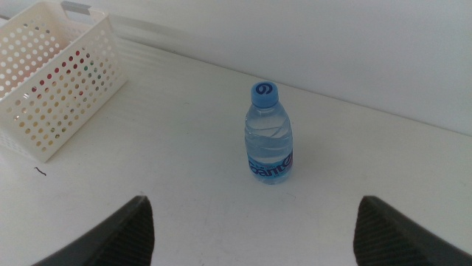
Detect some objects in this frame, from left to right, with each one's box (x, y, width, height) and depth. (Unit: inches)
white plastic basket: [0, 1, 127, 161]; 19.8 in
clear plastic water bottle: [245, 81, 48, 104]; 16.0 in

